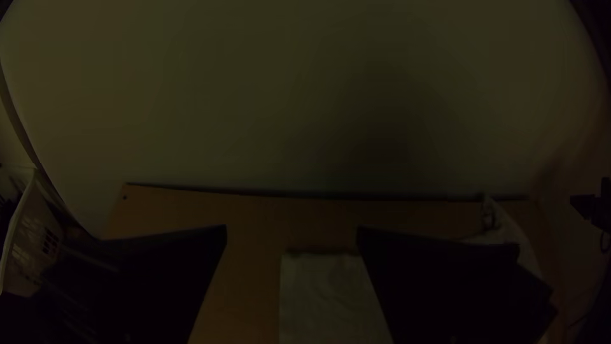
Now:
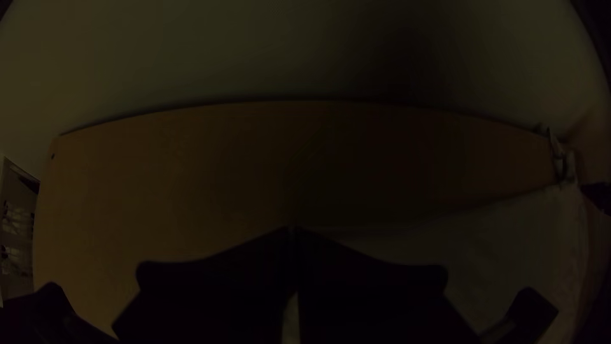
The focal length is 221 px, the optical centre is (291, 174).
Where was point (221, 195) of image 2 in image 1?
[267, 241]
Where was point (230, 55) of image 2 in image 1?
[269, 174]
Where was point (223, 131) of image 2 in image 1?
[266, 213]
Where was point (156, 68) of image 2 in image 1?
[227, 172]
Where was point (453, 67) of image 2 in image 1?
[386, 177]
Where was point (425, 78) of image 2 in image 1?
[369, 185]
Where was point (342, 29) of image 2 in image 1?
[324, 167]
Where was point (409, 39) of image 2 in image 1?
[358, 168]
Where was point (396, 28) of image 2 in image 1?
[351, 164]
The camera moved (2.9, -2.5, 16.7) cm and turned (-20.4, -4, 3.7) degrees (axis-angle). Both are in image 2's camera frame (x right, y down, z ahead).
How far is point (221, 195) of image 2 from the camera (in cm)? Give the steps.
In image 1: (267, 241)
Lens distortion: small
With the camera's turn undone = (267, 241) rotated by (20.4, 4, -3.7) degrees = (285, 161)
Shift in x = 285 - 221 = 64 px
Pixels from centre = 285 - 291 = -6 px
Depth = (focal length × move right - pixels from centre × move ahead) / shift = (221 × 2.9 - (-6) × 16.7) / 64 = (640.9 - (-100.2)) / 64 = 741.1 / 64 = 11.6 cm
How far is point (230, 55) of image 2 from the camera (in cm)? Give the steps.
In image 1: (269, 174)
Lens distortion: too large to triangulate
Estimated depth ≈ 13.7 cm
